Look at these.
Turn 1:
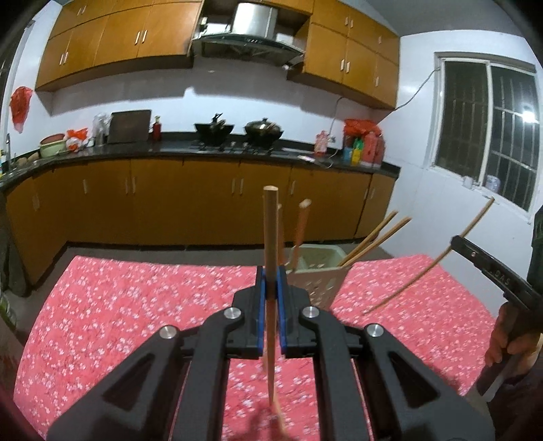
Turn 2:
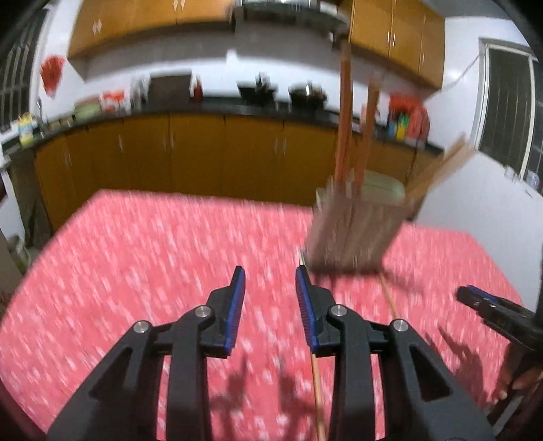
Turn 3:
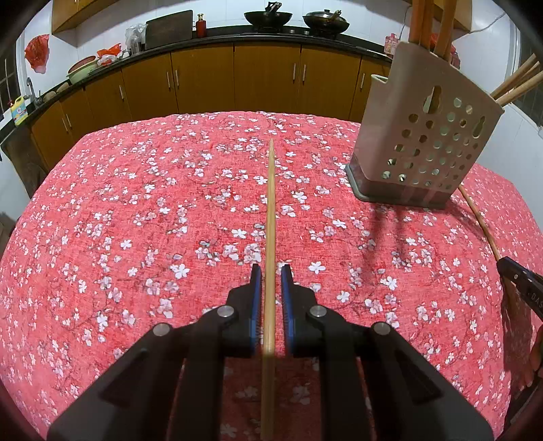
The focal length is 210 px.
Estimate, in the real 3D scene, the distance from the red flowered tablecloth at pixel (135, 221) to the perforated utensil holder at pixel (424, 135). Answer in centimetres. 25
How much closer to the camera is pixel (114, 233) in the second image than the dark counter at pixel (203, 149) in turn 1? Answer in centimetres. 100
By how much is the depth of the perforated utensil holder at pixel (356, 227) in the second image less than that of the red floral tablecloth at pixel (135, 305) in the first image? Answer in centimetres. 5
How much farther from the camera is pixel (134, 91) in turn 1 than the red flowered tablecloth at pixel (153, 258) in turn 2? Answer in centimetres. 100
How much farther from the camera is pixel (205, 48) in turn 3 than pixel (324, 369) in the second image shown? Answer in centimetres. 64
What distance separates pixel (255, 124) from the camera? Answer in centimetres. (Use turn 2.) 123
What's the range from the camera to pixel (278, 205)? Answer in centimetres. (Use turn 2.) 159
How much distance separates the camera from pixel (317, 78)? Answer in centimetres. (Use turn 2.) 152
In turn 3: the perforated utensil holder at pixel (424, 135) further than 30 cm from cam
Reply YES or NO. NO
